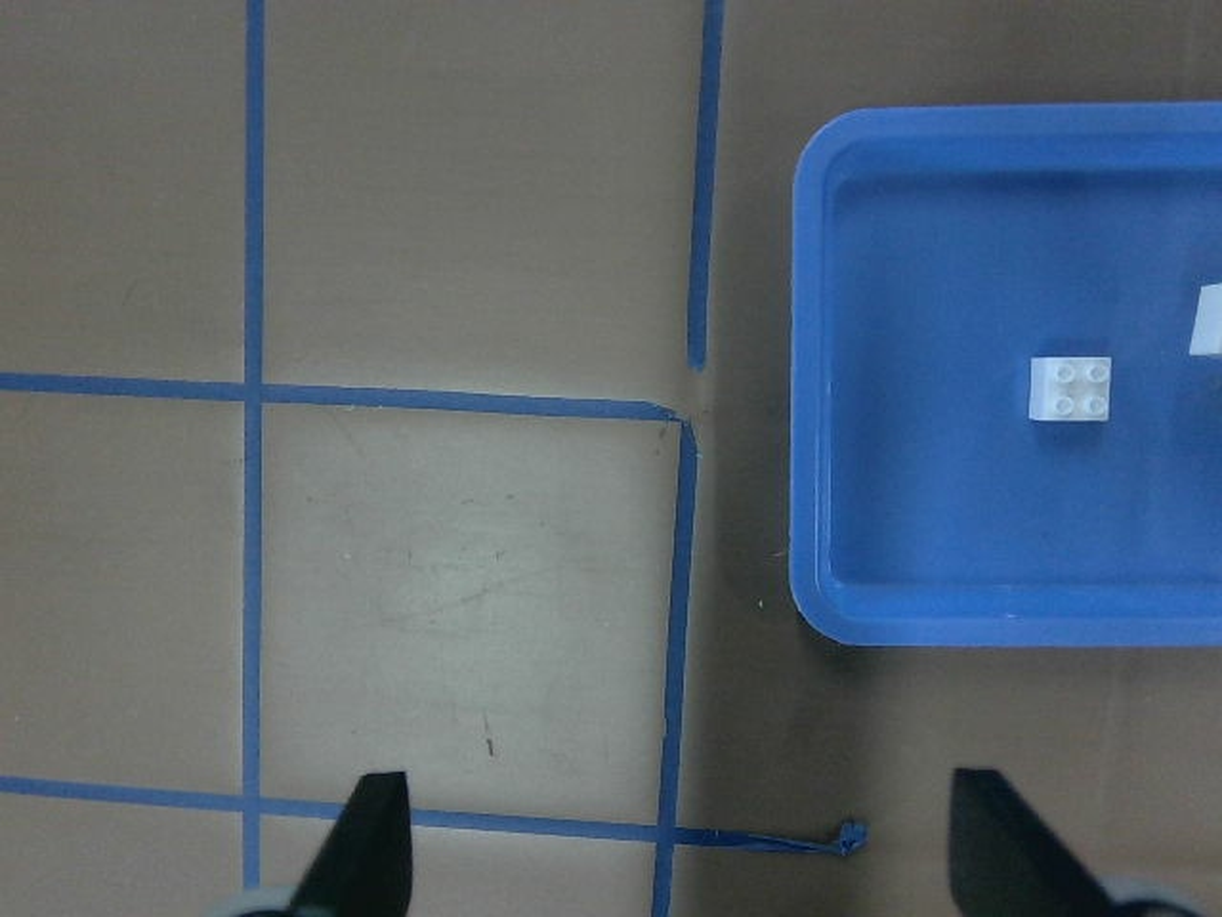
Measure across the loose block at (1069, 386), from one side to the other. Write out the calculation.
Physical size ≈ 3.1 cm
Opposite edges: (1069, 358), (1069, 421)
Size in pixels = 421 - 358 = 63 px
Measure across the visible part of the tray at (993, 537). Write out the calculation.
Physical size ≈ 26.5 cm
Opposite edges: (1005, 106), (1005, 646)
Size in pixels = 646 - 106 = 540 px
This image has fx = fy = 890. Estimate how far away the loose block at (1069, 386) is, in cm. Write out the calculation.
Depth = focal length · physical size / size in pixels = 890 · 3.1 / 63 = 43.8 cm
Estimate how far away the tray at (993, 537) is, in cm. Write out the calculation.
Depth = focal length · physical size / size in pixels = 890 · 26.5 / 540 = 43.7 cm
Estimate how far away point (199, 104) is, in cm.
47.5
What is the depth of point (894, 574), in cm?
48.1
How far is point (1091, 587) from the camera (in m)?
0.475
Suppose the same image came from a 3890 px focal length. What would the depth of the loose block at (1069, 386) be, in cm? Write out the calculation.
Depth = focal length · physical size / size in pixels = 3890 · 3.1 / 63 = 191.4 cm
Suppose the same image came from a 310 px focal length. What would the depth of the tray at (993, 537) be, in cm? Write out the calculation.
Depth = focal length · physical size / size in pixels = 310 · 26.5 / 540 = 15.2 cm
